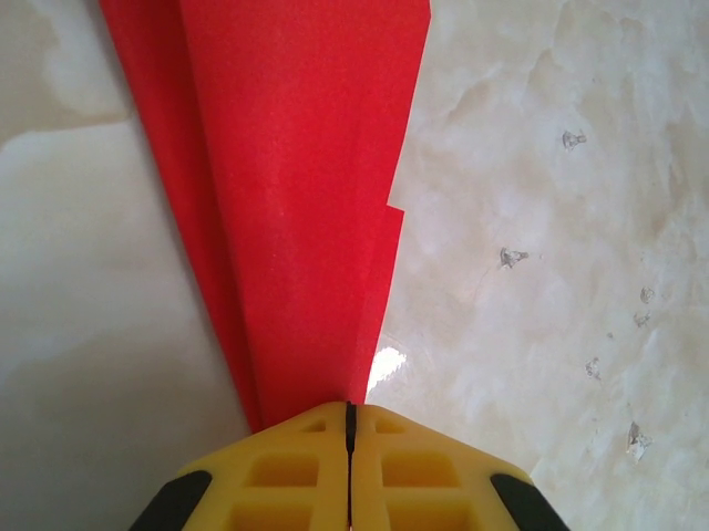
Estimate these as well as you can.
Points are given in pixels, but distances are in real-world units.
The distance from the point at <276, 345> to the point at <101, 217> is 0.039m.
The real-world distance between the point at <343, 483> and the point at <106, 253> is approximately 0.054m.
Between the point at <151, 134> and the point at <402, 340>, the nearer to the camera turns out to be the point at <151, 134>.
Comparing how far the point at <276, 345> and the point at <343, 483> are from the camera, the nearer is the point at <343, 483>.
The picture puts the point at <106, 253> at a depth of 0.075m.
In this image, the depth of the point at <39, 365> is roughly 0.069m.
Measured from the camera, the point at <101, 217> is 0.074m away.
